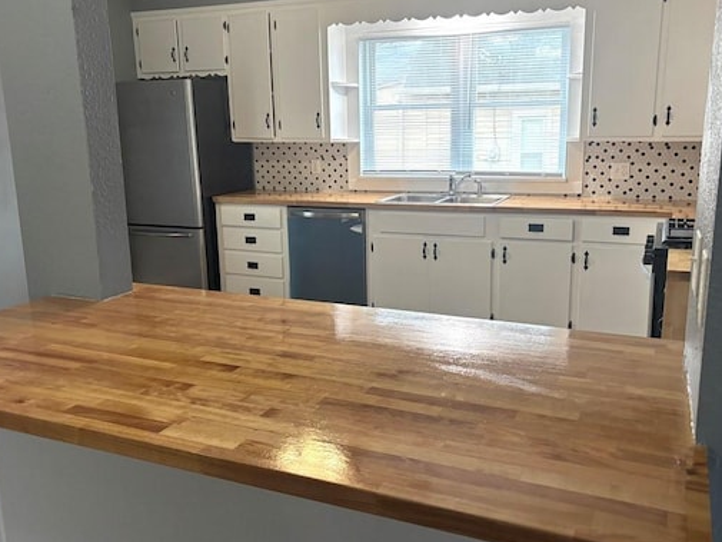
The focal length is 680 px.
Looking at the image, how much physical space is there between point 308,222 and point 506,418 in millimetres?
3380

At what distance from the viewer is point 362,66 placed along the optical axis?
465cm

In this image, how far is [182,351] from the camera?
1.42 m

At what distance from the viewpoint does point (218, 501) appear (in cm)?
124

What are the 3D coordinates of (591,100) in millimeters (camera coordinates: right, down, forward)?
(1321, -976, 3857)

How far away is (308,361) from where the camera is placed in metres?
1.34

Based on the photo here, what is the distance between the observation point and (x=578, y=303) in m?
3.85

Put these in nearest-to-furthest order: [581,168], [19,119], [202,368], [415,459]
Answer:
[415,459] < [202,368] < [19,119] < [581,168]

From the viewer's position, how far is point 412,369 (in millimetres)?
1280

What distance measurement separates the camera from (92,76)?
68.4 inches

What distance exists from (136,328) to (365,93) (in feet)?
11.3

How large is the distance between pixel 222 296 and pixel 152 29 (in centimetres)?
362

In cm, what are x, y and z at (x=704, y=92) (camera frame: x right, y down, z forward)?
(184, -96, 359)

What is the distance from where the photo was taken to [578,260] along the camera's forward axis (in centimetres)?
379

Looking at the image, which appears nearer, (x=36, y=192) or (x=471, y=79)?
(x=36, y=192)

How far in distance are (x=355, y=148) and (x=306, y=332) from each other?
11.1 ft

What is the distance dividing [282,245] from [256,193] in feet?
1.82

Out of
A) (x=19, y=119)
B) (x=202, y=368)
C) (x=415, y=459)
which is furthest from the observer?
(x=19, y=119)

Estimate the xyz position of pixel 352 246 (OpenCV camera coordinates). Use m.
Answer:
(-0.05, -0.15, 4.26)

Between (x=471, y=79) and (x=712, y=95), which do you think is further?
(x=471, y=79)

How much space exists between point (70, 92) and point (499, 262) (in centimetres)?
275

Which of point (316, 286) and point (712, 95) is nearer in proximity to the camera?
point (712, 95)

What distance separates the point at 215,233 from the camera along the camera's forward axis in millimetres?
4646
